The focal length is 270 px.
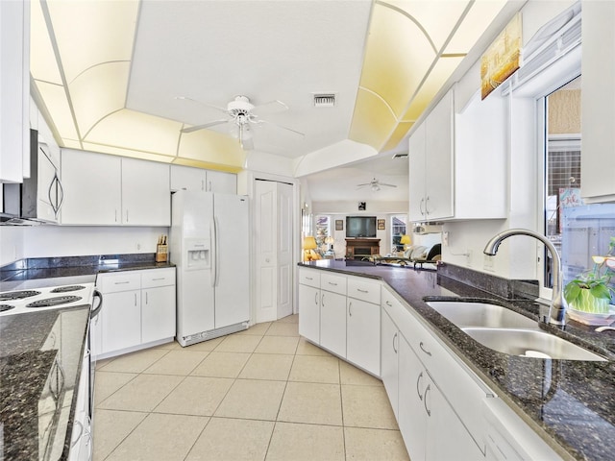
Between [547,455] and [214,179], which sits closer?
[547,455]

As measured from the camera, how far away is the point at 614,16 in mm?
736

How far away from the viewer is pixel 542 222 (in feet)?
5.26

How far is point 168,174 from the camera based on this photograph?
340cm

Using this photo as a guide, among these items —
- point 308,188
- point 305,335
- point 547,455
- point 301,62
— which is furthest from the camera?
point 308,188

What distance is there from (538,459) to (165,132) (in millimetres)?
3617

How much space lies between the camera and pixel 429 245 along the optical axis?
340 inches

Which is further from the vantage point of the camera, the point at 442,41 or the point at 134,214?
the point at 134,214

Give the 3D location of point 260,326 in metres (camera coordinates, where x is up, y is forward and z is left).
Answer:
(-1.31, 3.75, 0.64)

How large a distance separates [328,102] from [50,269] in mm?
3320

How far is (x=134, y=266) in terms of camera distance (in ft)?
10.2

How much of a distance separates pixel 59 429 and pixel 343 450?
1.59m

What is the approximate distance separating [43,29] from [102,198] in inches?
78.3

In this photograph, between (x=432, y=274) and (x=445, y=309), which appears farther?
(x=432, y=274)

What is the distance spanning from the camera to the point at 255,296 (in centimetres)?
384

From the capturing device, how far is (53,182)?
2238 mm

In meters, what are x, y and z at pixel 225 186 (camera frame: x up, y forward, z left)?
(0.62, 3.86, 1.16)

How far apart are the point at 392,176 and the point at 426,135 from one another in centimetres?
453

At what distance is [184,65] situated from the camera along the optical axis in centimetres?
197

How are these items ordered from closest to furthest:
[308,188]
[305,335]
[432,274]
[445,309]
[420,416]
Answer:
[420,416] < [445,309] < [432,274] < [305,335] < [308,188]

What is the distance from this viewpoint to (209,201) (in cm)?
325

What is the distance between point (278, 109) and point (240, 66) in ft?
1.31

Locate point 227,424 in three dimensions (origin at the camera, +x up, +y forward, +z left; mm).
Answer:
(-1312, 1842, 541)
